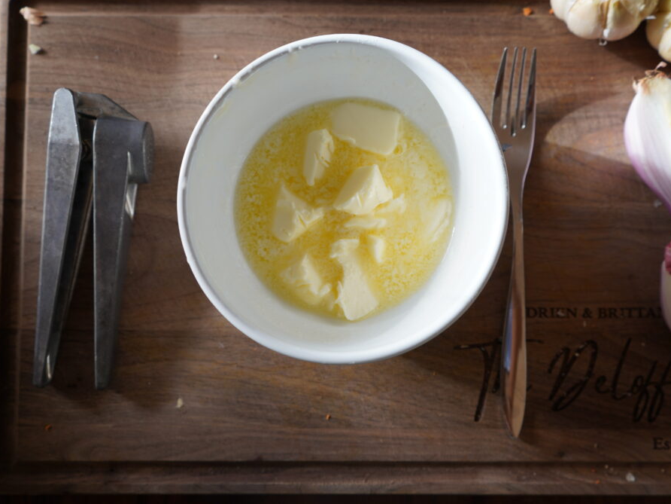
Distance of the white ceramic bowl at (290, 94) from camera < 53 cm?
Yep.

Please estimate how far the butter chunk at (352, 281) lies from the metal fork at (515, 165). I need it in cm. Use a full sentence.
The estimated distance from the metal fork at (515, 165) to the butter chunk at (352, 281) is 10.3 cm.

What is the distance between the camera and the metal fork at (515, 165) (cm)? Use a full sentence.
The range from the camera to the metal fork at (515, 165) is 39.8 cm.

